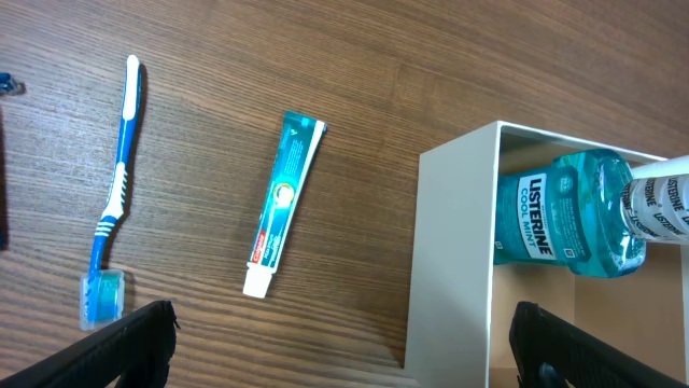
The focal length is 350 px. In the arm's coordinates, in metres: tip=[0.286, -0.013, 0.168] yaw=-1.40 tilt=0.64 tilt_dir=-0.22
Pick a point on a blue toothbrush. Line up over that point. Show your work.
Blue toothbrush: at (101, 303)
Where the gripper would land: (279, 269)
Gap right in the image ≈ -0.114 m
Gap up in the image ≈ -0.019 m
Image right, in the arm's axes = (cos(yaw), sin(yaw)) = (cos(-1.40), sin(-1.40)) = (0.170, -0.985)
Image up, in the arm's axes = (-sin(yaw), cos(yaw)) = (0.985, 0.170)
Move = gap right · image right + gap up · image up = -0.114 · (0.170, -0.985) + (-0.019) · (0.985, 0.170) = (-0.038, 0.109) m
New position = tip + move = (0.286, -0.013) + (-0.038, 0.109) = (0.248, 0.096) m
Distance to move = √((-0.038)² + 0.109²) = 0.115 m
Lined up to begin with (within 0.02 m)? 0.115 ≥ 0.02, so no
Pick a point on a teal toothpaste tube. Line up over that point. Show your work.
Teal toothpaste tube: at (303, 128)
Where the gripper would land: (279, 269)
Gap right in the image ≈ 0.014 m
Gap up in the image ≈ 0.109 m
Image right, in the arm's axes = (cos(yaw), sin(yaw)) = (cos(-1.40), sin(-1.40)) = (0.170, -0.985)
Image up, in the arm's axes = (-sin(yaw), cos(yaw)) = (0.985, 0.170)
Move = gap right · image right + gap up · image up = 0.014 · (0.170, -0.985) + 0.109 · (0.985, 0.170) = (0.110, 0.005) m
New position = tip + move = (0.286, -0.013) + (0.110, 0.005) = (0.396, -0.008) m
Distance to move = √(0.110² + 0.005²) = 0.110 m
Lined up to begin with (within 0.02 m)? 0.110 ≥ 0.02, so no
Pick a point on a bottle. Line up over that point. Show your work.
Bottle: at (579, 215)
Where the gripper would land: (279, 269)
Gap right in the image ≈ 0.157 m
Gap up in the image ≈ 0.037 m
Image right, in the arm's axes = (cos(yaw), sin(yaw)) = (cos(-1.40), sin(-1.40)) = (0.170, -0.985)
Image up, in the arm's axes = (-sin(yaw), cos(yaw)) = (0.985, 0.170)
Move = gap right · image right + gap up · image up = 0.157 · (0.170, -0.985) + 0.037 · (0.985, 0.170) = (0.063, -0.148) m
New position = tip + move = (0.286, -0.013) + (0.063, -0.148) = (0.349, -0.161) m
Distance to move = √(0.063² + (-0.148)²) = 0.161 m
Lined up to begin with (within 0.02 m)? 0.161 ≥ 0.02, so no
